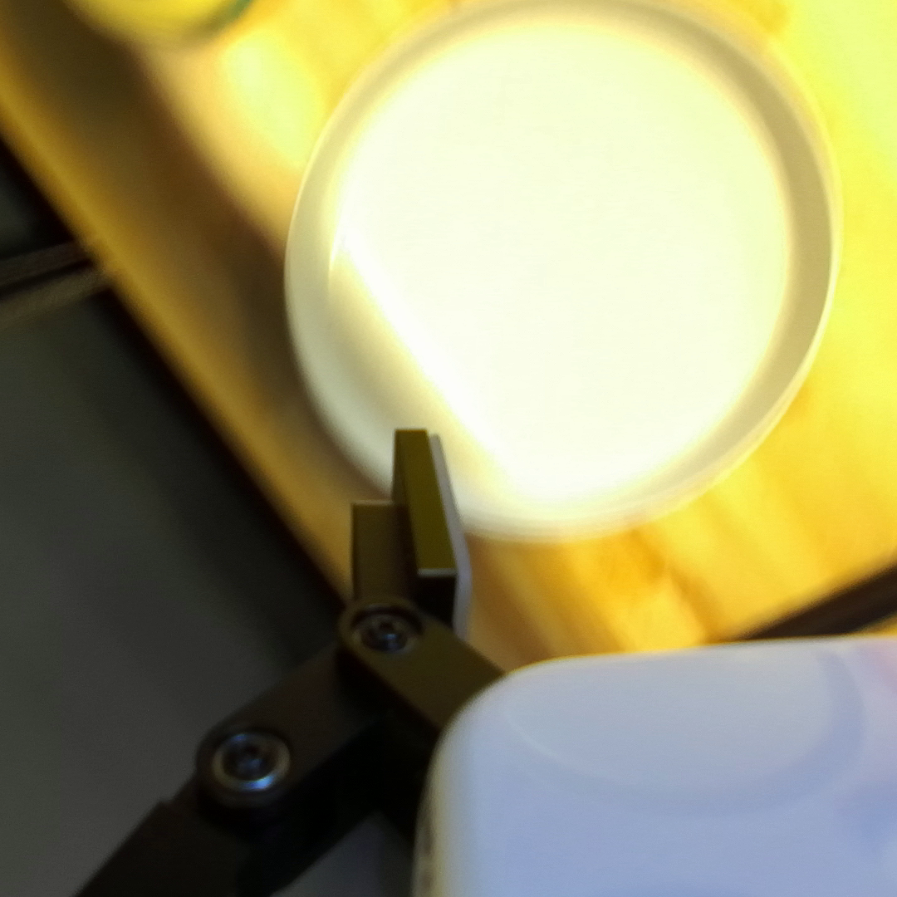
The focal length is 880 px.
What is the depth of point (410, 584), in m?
0.110
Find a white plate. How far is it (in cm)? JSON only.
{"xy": [566, 257], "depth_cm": 42.6}
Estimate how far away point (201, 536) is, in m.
0.577
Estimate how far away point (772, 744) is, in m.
0.069
